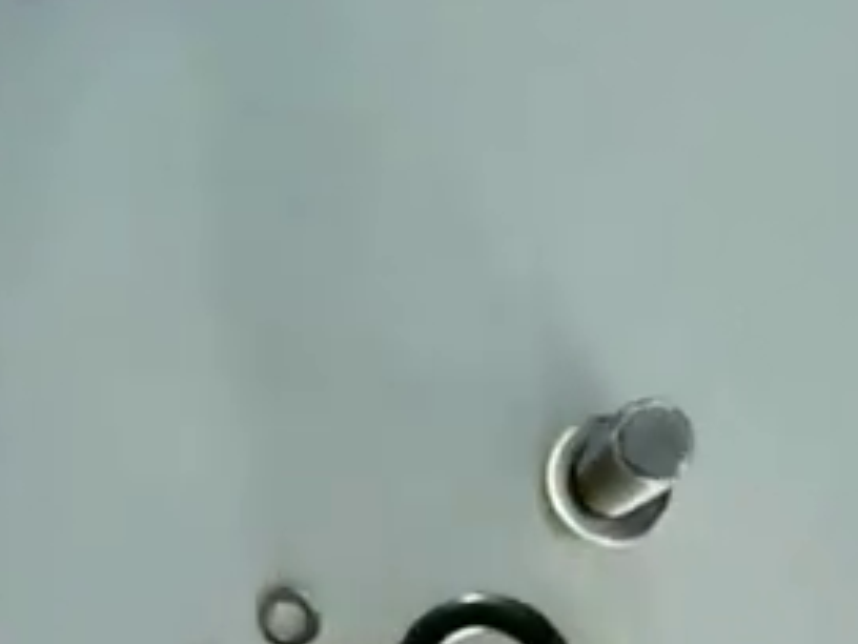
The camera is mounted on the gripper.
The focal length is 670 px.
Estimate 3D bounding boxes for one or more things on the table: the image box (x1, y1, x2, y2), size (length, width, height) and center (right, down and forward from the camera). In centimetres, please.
- metal cylinder: [571, 398, 694, 521], [2.0, 1.8, 6.6], [4.6, 3.7, 15.8] cm

